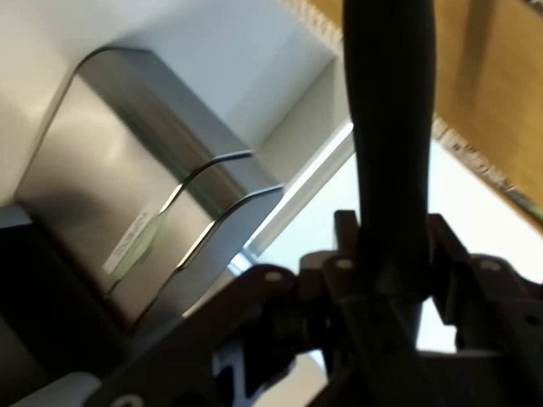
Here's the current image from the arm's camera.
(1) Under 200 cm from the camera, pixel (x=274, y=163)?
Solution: yes
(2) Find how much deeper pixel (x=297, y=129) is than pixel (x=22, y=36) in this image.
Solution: Roughly 50.8 cm farther from the camera.
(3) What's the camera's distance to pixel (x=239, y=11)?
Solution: 61.5 cm, roughly.
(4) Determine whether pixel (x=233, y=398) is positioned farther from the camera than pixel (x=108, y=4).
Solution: no
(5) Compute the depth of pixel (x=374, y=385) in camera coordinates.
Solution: About 7.7 cm.
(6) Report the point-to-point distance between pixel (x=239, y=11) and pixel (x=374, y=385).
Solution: 60.6 cm
